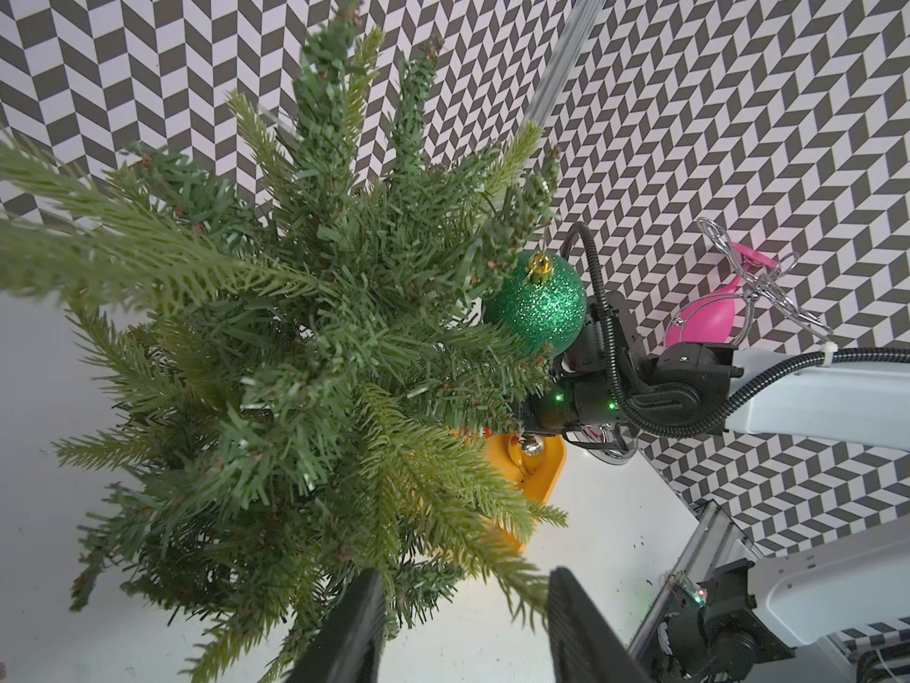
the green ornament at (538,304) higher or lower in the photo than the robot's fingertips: higher
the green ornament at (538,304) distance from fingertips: 0.13 m
